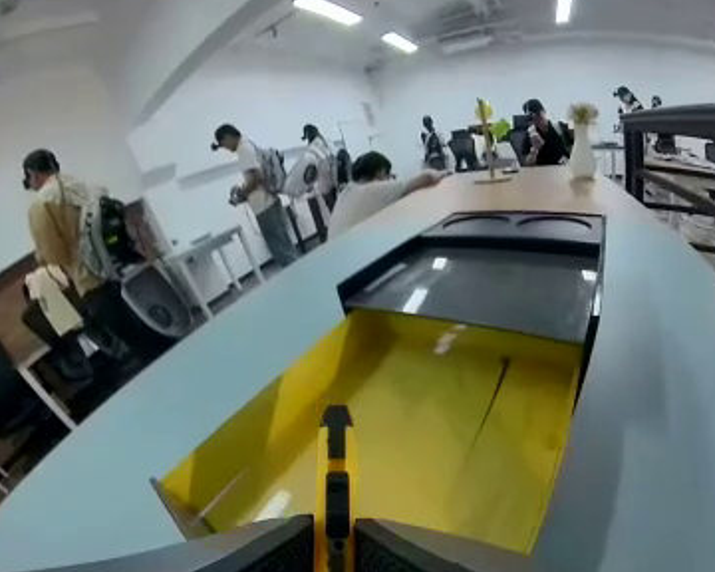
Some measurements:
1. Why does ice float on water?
Ice floats because it is less dense than liquid water.
2. Please report how much more distance separates the camera from pixel x=285, y=441 than from the slim yellow utility knife at x=334, y=543. Reply in plain English.
From the viewpoint, pixel x=285, y=441 is farther than the slim yellow utility knife at x=334, y=543 by approximately 5.0 in.
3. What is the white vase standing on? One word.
Table
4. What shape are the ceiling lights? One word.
Rectangular
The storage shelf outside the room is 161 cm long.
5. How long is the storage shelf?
161 cm
6. how far between the slim yellow utility knife at x=334, y=543 and pixel x=517, y=275
Reply in plain English.
In the real scene, the slim yellow utility knife at x=334, y=543 and pixel x=517, y=275 are separated by 9.5 in, point to point.
7. The yellow tray at x=443, y=426 nearer to the lens than pixel x=352, y=336?
Yes
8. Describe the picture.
A yellow and black tool is held over a yellow compartment with a dark panel on a long table, while several people, some wearing caps and backpacks, are around a white room.
